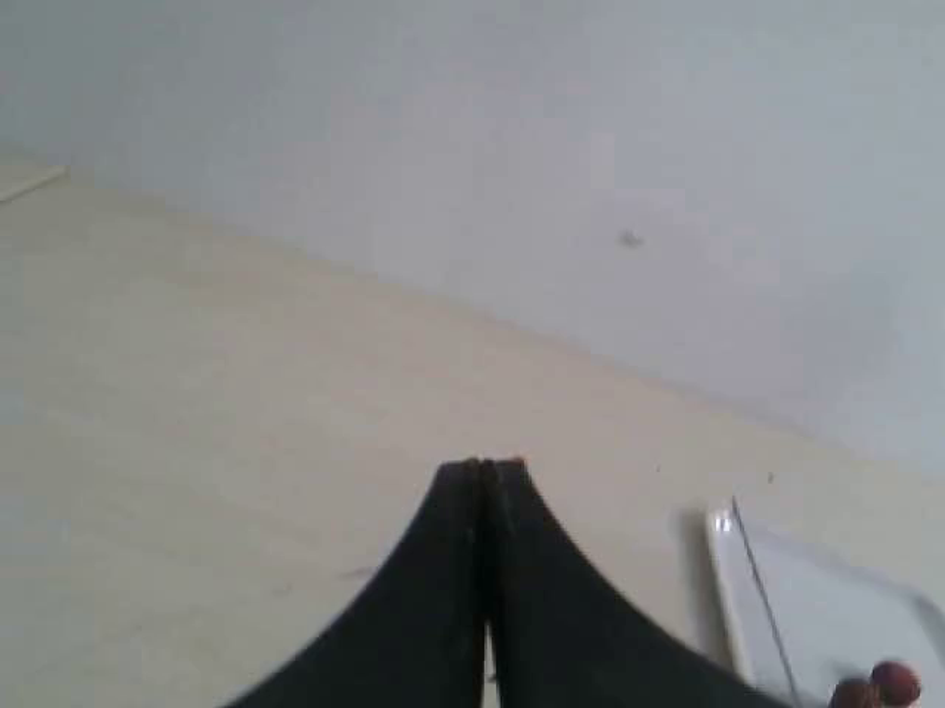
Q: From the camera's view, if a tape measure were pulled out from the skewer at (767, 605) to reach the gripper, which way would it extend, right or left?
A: left
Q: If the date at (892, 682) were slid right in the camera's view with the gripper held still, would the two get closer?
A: no
